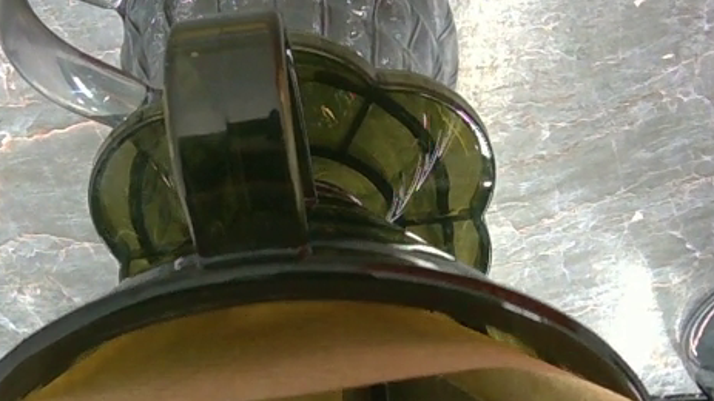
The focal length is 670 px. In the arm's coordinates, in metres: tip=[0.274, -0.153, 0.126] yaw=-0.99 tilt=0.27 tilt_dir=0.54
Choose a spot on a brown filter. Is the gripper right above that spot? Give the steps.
Brown filter: pixel (289, 363)
Where the gripper would land: (295, 85)
Gap right in the picture ≈ -0.001 m
Gap up in the picture ≈ 0.052 m (as if seen from straight overhead; perspective puts the point's pixel below the landing spot)
Picture right, in the arm's axes = (cos(yaw), sin(yaw)) = (cos(-0.99), sin(-0.99)) = (0.549, -0.836)
Picture up, in the arm's axes = (-sin(yaw), cos(yaw)) = (0.836, 0.549)
Move = gap right * picture right + gap up * picture up = -0.001 * (0.549, -0.836) + 0.052 * (0.836, 0.549) = (0.043, 0.029) m
Goal = tip + move = (0.274, -0.153) + (0.043, 0.029) = (0.317, -0.124) m
Distance to move = sqrt(0.043^2 + 0.029^2) = 0.052 m
Lined up (within 0.02 m)? 0.052 >= 0.02, so no
